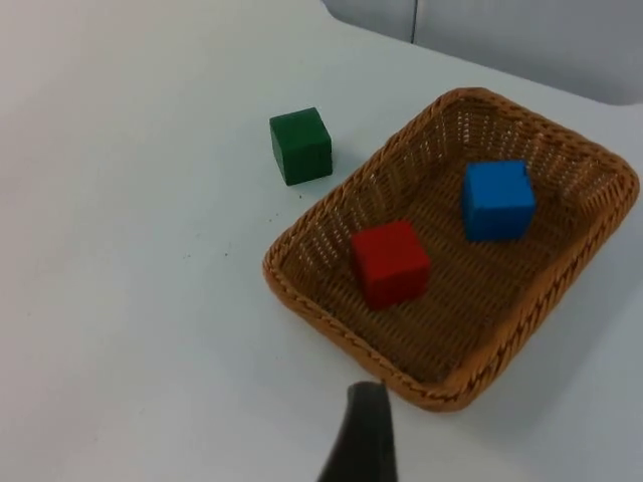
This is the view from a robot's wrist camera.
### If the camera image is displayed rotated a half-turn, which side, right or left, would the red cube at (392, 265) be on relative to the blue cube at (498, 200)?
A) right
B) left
A

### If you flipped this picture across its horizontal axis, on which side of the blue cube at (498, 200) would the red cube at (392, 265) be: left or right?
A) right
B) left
B

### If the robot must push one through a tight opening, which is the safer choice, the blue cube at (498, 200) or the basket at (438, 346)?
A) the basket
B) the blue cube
B

